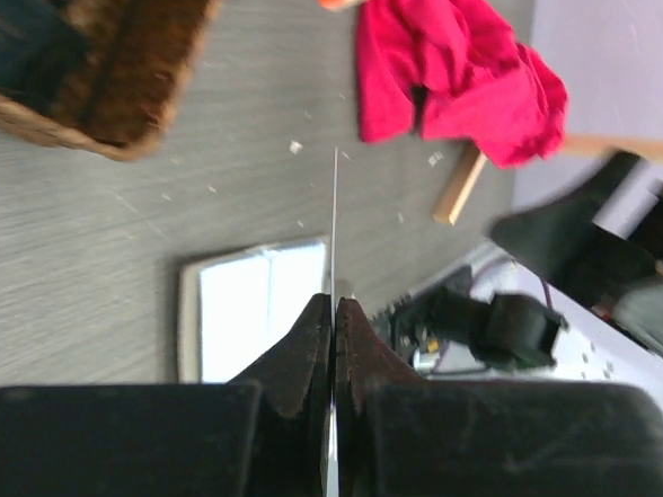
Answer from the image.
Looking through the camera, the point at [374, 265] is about 50 centimetres away.
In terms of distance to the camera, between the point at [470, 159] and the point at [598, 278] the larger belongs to the point at [470, 159].
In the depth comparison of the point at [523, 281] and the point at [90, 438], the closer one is the point at [90, 438].
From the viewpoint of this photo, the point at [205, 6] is 20 centimetres away.
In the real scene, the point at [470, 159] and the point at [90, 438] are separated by 61 centimetres, point to point.
